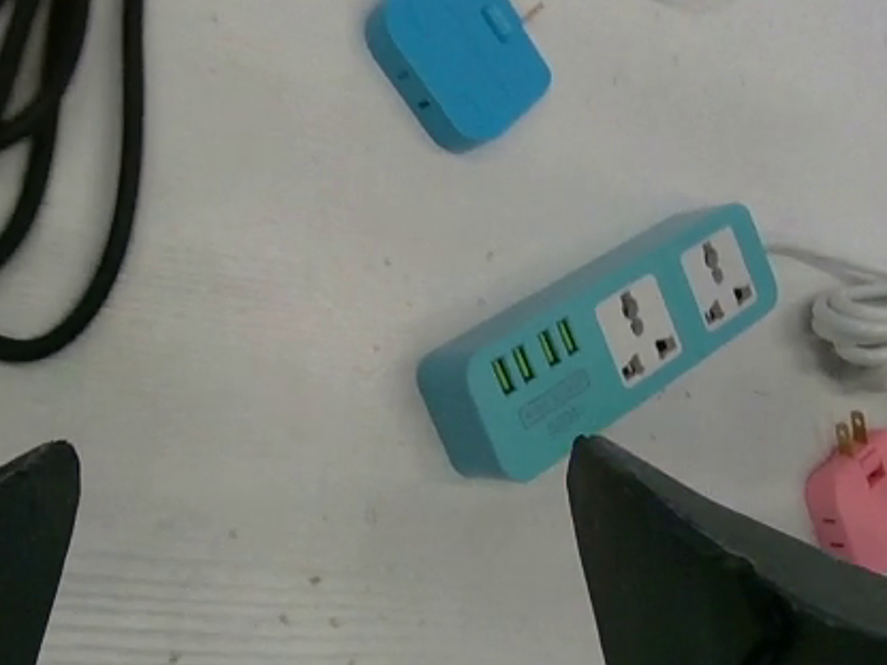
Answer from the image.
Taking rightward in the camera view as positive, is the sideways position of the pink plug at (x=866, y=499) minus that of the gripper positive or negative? positive
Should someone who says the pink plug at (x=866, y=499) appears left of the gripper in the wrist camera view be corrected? yes
